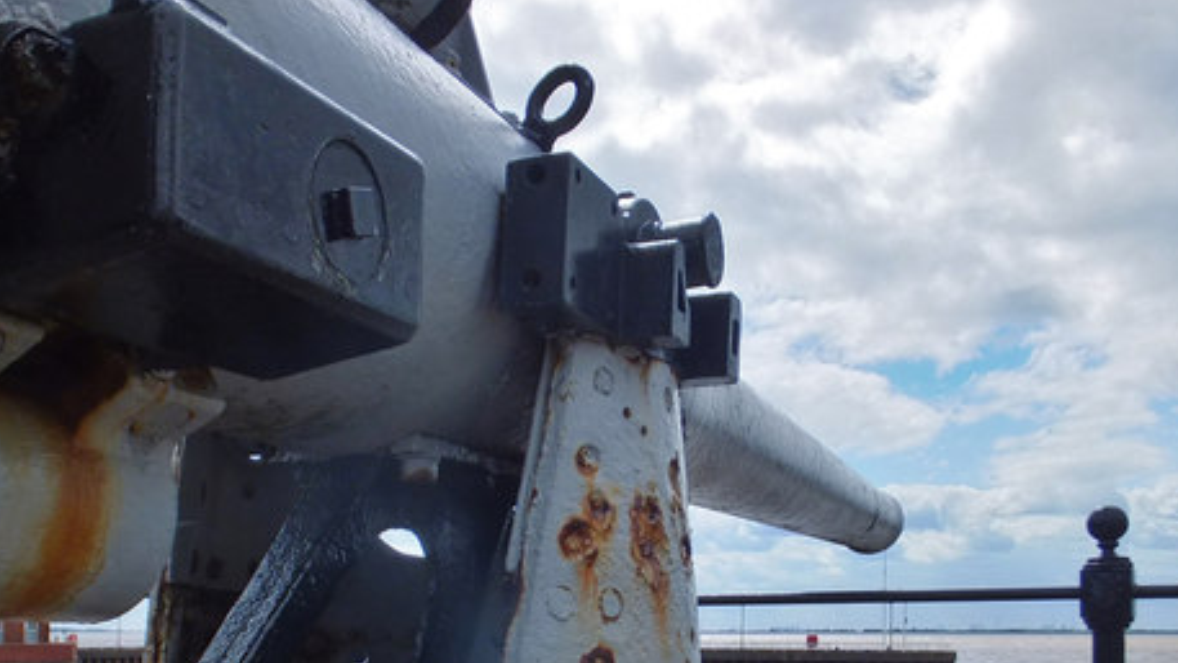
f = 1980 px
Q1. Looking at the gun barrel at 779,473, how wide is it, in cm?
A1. 18.5 cm

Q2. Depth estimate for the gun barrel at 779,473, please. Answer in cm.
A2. 349.7 cm

